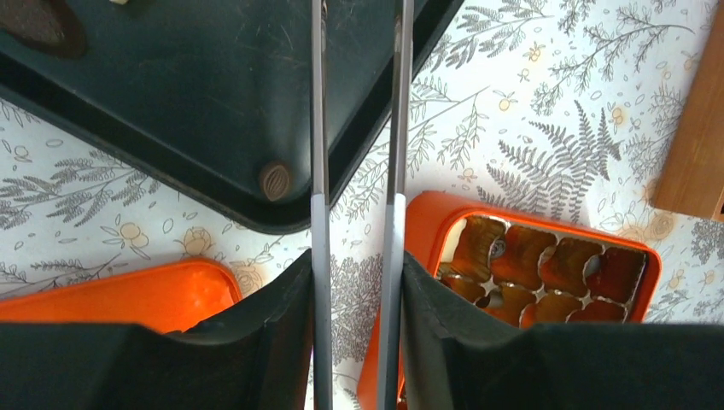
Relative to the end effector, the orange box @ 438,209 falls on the right.
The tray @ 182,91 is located 15 cm from the end effector's fingertips.
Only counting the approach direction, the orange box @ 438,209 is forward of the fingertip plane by 7 cm.
